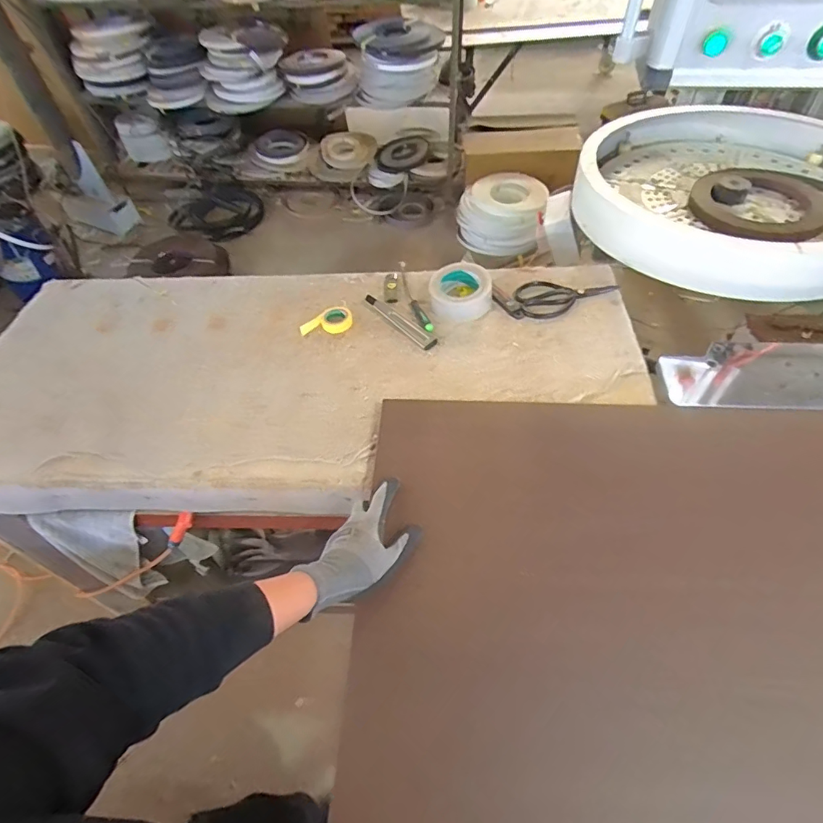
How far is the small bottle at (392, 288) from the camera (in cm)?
98.7
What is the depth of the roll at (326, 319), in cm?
93.8
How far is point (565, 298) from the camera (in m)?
0.920
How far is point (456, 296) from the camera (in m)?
0.905
